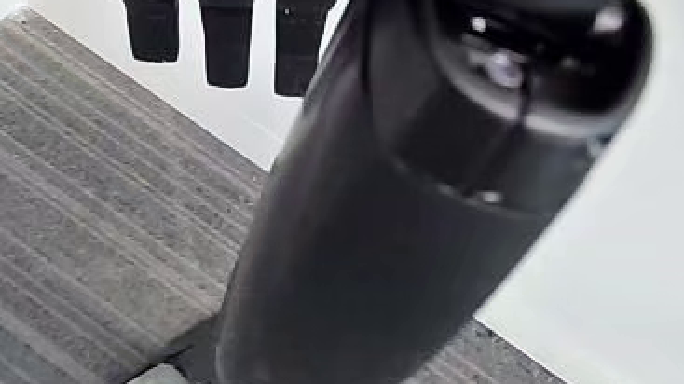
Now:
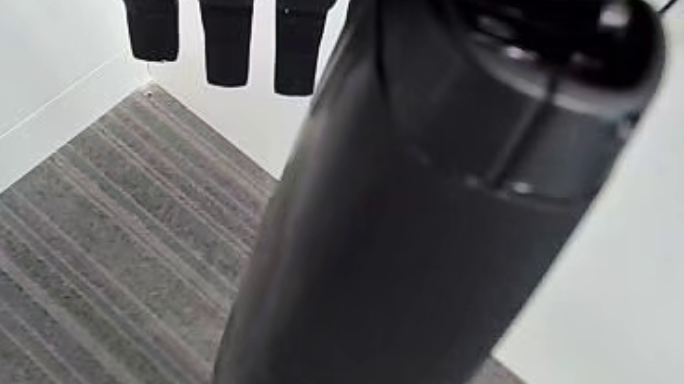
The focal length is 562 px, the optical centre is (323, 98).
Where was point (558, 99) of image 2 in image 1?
moved
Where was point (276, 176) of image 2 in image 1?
[175, 103]
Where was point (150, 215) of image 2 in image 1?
[32, 152]
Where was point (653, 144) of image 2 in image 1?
hidden
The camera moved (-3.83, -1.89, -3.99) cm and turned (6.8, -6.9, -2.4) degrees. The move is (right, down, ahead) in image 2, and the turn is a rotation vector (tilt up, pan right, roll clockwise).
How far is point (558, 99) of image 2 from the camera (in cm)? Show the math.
Same point in image 1: it moved, so can't triangulate
Depth ≈ 5.8 cm
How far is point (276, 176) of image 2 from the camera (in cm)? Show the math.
Same point in image 1: (175, 103)
Lens distortion: small
Without the rotation = (175, 103) rotated by (-6.8, 6.9, 2.4) degrees = (243, 164)
Disparity in x = 243 - 276 = -33 px
Pixels from centre = 243 - 323 = -80 px
Depth = (focal length * move right - pixels from centre * move ahead) / disparity = (562 * (-3.83) - (-80) * (-3.99)) / (-33) = (-2152.46 - 319.2) / (-33) = -2471.66 / (-33) = 74.9 cm
